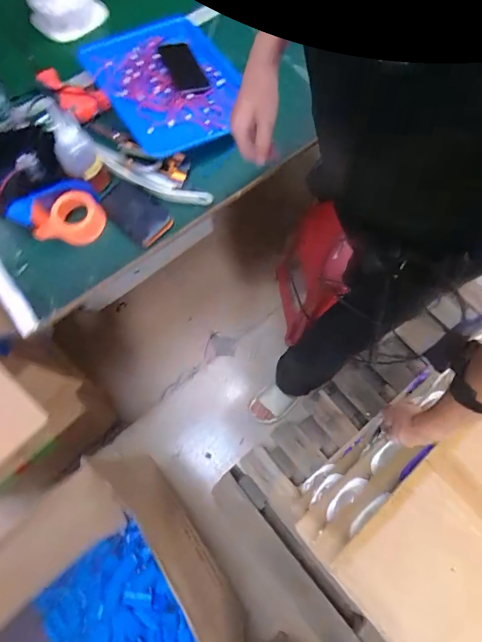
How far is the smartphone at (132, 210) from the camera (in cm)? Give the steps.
Edges: (107, 187), (162, 236)
Physical size parallel to the image plane ≈ 13.0 cm
Apparent size = √((162 − 107)² + (236 − 187)²) = 74 px
Focal length ≈ 380 px
Distance from the camera = focal length × physical size ÷ apparent size = 380 × 13.0 ÷ 74 = 66.8 cm
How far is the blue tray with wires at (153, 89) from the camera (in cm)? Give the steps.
Edges: (132, 30), (212, 141)
Physical size parallel to the image plane ≈ 27.0 cm
Apparent size = √((212 − 132)² + (141 − 30)²) = 137 px
Distance from the camera = focal length × physical size ÷ apparent size = 380 × 27.0 ÷ 137 = 74.9 cm
